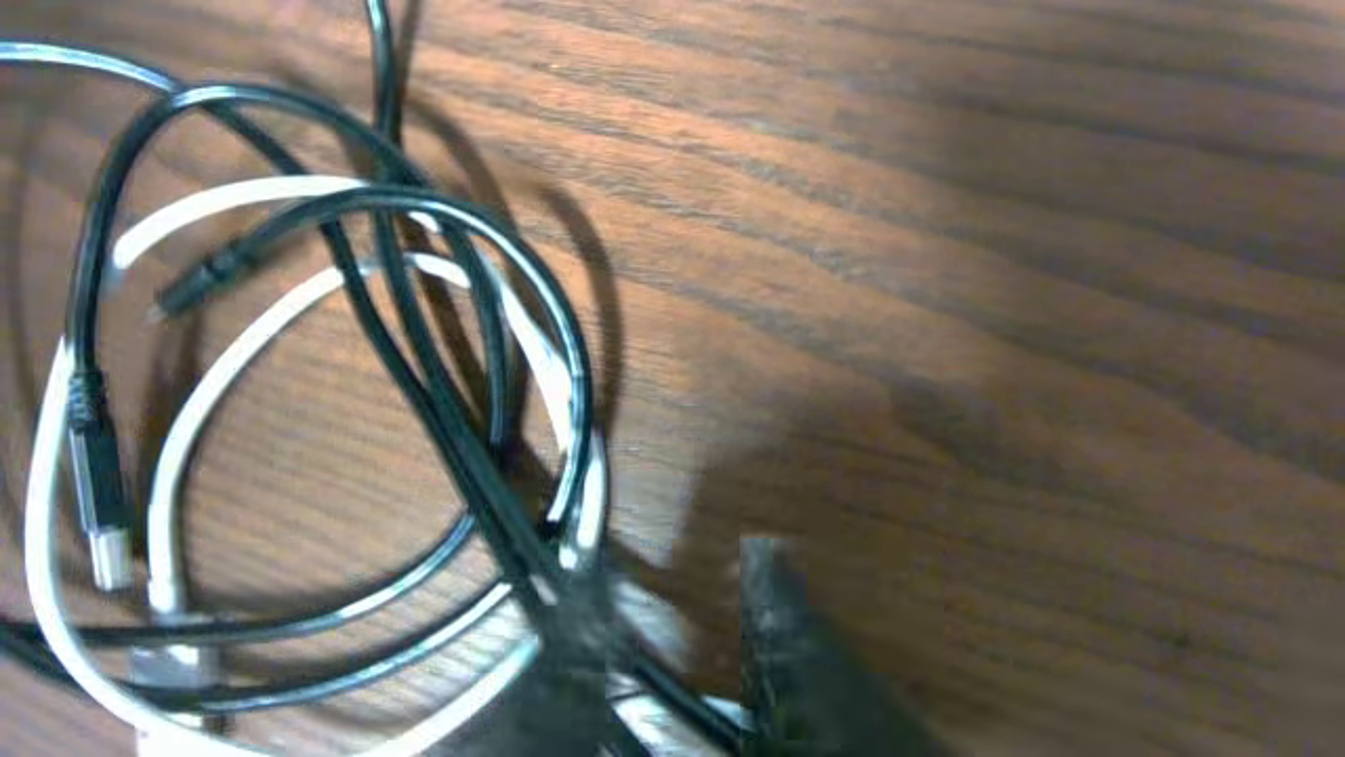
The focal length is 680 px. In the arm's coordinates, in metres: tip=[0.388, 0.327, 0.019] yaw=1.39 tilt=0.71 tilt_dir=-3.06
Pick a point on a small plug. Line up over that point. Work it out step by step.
Small plug: pixel (106, 507)
Where the gripper would land: (695, 613)
Gap right in the image ≈ -0.123 m
Gap up in the image ≈ 0.018 m
Image right, in the arm's axes = (cos(yaw), sin(yaw)) = (cos(1.39), sin(1.39)) = (0.180, 0.984)
Image up, in the arm's axes = (-sin(yaw), cos(yaw)) = (-0.984, 0.180)
Move = gap right · image right + gap up · image up = -0.123 · (0.180, 0.984) + 0.018 · (-0.984, 0.180) = (-0.040, -0.118) m
Goal = tip + move = (0.388, 0.327) + (-0.040, -0.118) = (0.348, 0.209) m
Distance to move = √((-0.040)² + (-0.118)²) = 0.125 m
Lined up to begin with (within 0.02 m)? 0.125 ≥ 0.02, so no
